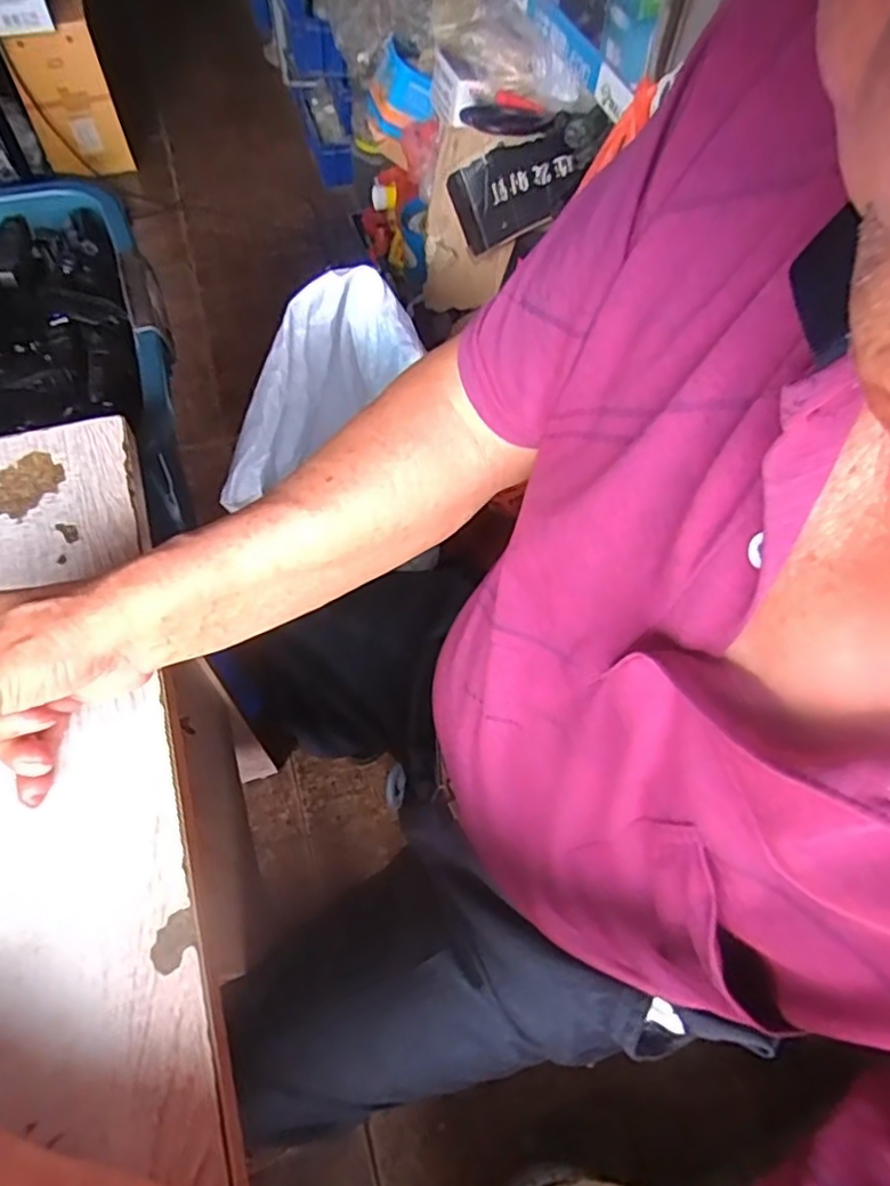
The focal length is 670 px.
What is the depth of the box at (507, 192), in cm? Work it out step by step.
Edges: (460, 227), (585, 162)
Real span ≈ 16.4 cm
Span in the image = √((585 - 460)² + (227 - 162)²) = 141 px
Distance = focal length × real span / span in the image = 670 × 16.4 / 141 = 77.9 cm
